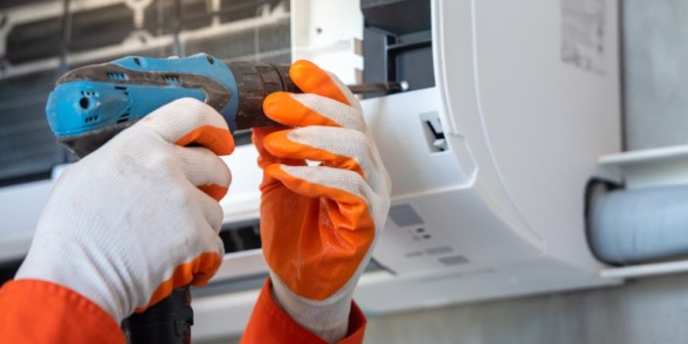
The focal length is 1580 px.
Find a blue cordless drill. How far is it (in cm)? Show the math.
Pixel: (154, 88)
Endpoints: (46, 108), (288, 77)
Size in pixels = √((288 - 46)² + (108 - 77)²) = 244 px
Actual size ≈ 18.7 cm
Distance = focal length × actual size / size in pixels = 1580 × 18.7 / 244 = 121.1 cm
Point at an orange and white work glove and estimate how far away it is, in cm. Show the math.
Pixel: (138, 211)
Endpoints: (67, 287), (224, 120)
Size in pixels = √((224 - 67)² + (287 - 120)²) = 229 px
Actual size ≈ 16.8 cm
Distance = focal length × actual size / size in pixels = 1580 × 16.8 / 229 = 115.9 cm
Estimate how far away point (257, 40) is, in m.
1.631
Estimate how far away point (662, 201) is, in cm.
153.5
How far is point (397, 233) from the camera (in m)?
1.546
